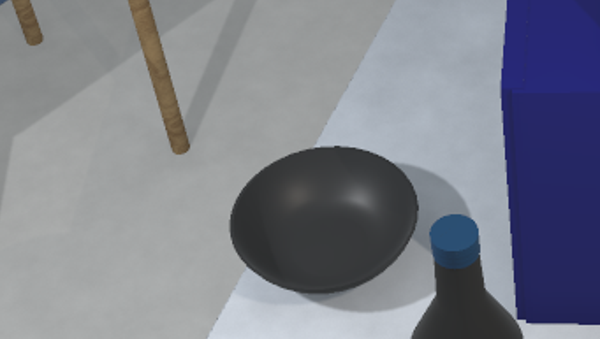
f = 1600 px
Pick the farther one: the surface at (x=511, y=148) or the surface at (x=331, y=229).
surface at (x=331, y=229)
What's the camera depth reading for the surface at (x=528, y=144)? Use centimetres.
113
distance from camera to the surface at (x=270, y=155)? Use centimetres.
238
